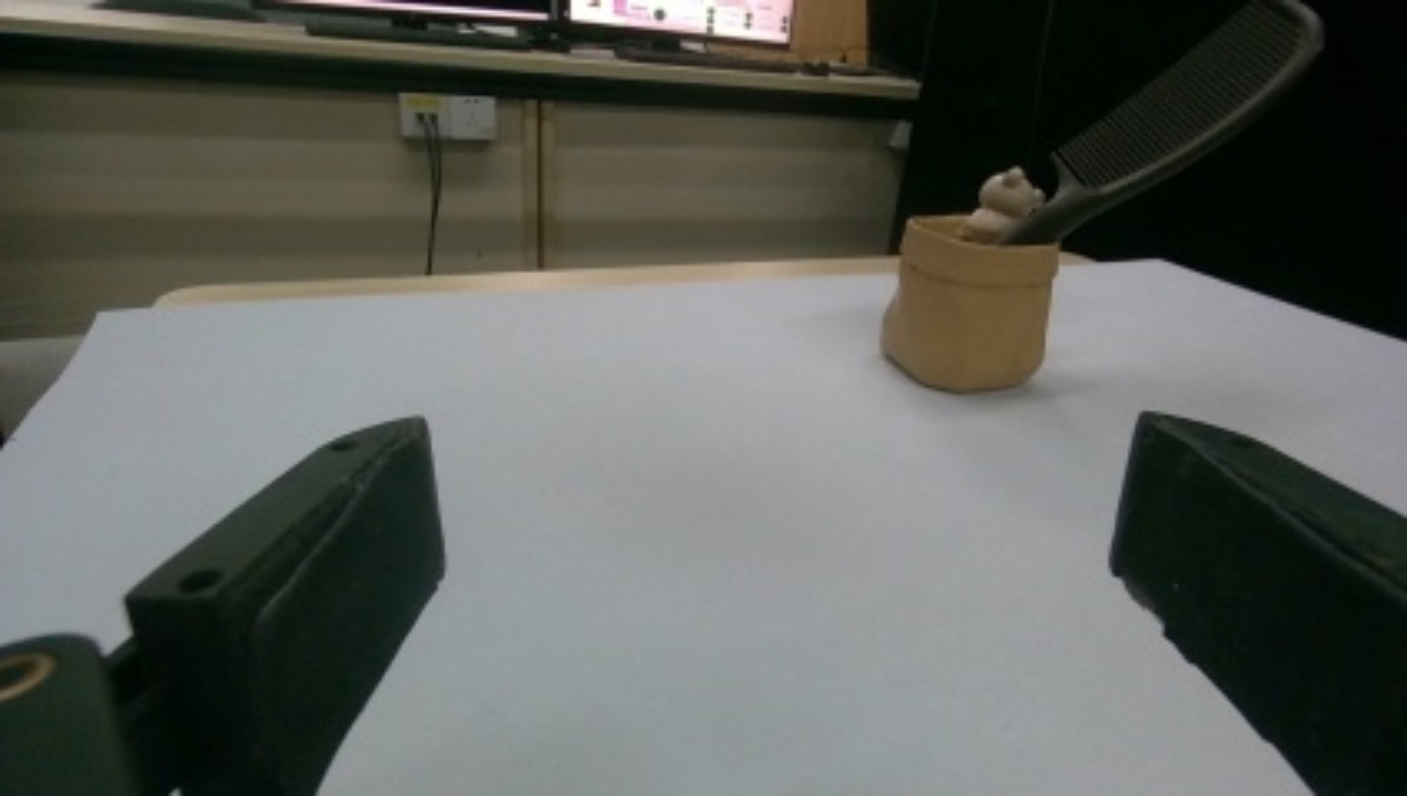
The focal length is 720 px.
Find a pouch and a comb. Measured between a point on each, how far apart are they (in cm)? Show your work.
Pouch: at (970, 303), depth ≈ 34.7 cm
Comb: at (1186, 101), depth ≈ 32.2 cm
Gap across the image ≈ 12.5 cm
Depth gap = 34.7 - 32.2 = 2.5 cm
Straight-line distance = sqrt(gap across the image^2 + depth gap^2) = sqrt(12.5^2 + 2.5^2) = 12.7 cm
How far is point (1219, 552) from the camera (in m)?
0.075
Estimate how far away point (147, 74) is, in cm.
114.9
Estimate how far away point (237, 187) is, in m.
1.269
